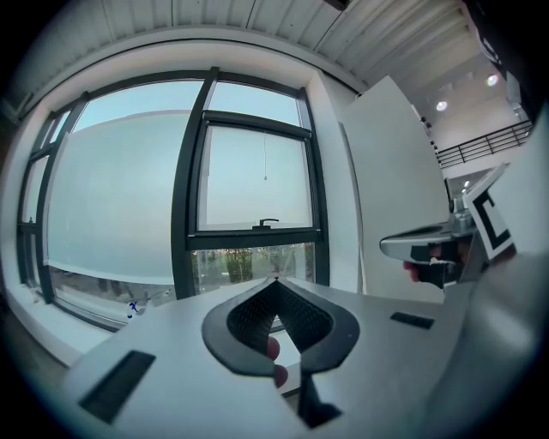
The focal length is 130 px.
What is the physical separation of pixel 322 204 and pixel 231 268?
2.473ft

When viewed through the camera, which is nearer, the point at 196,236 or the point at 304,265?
the point at 196,236

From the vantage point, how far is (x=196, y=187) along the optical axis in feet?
2.102

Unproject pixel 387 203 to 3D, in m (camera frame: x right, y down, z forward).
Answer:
(0.514, -0.064, 0.483)

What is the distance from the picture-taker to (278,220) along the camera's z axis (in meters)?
0.838

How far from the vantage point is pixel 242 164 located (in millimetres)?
829

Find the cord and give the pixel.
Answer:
[265,177]

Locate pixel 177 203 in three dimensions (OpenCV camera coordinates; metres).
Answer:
(-0.501, -0.071, 0.568)

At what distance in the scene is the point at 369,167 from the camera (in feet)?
1.843

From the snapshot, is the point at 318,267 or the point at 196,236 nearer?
the point at 196,236

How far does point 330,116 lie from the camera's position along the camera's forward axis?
30.74 inches

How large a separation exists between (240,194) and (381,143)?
0.837 m

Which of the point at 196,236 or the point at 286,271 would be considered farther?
the point at 286,271

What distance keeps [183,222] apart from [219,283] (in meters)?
0.428

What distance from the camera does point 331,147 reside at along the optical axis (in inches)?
32.24

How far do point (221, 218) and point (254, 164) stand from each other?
432mm

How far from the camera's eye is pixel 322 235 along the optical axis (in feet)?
2.886

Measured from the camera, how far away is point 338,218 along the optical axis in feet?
2.597
